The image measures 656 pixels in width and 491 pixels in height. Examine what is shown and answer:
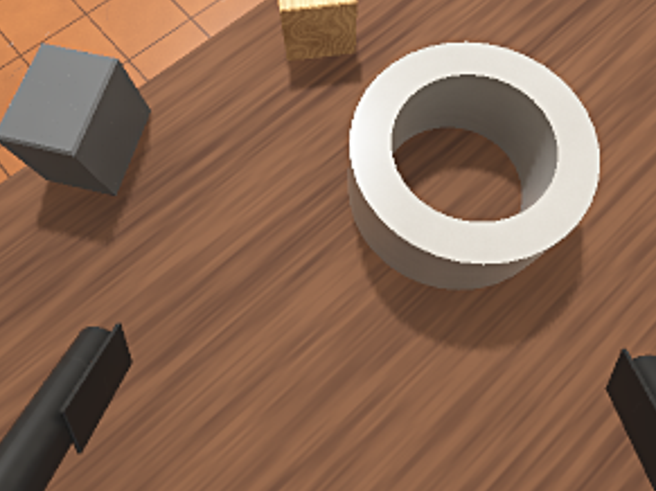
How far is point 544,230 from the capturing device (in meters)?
0.217

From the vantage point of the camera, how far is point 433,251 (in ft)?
0.706

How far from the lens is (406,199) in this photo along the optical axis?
22.3cm

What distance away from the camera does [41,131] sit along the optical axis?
9.36 inches

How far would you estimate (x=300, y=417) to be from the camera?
24.1 centimetres

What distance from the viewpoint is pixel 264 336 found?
254 mm

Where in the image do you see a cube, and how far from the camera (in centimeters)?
[316, 1], 26.7 centimeters

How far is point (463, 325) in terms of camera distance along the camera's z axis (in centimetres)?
25.3

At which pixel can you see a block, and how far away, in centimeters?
(75, 120), 23.9 centimeters

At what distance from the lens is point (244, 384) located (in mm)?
247
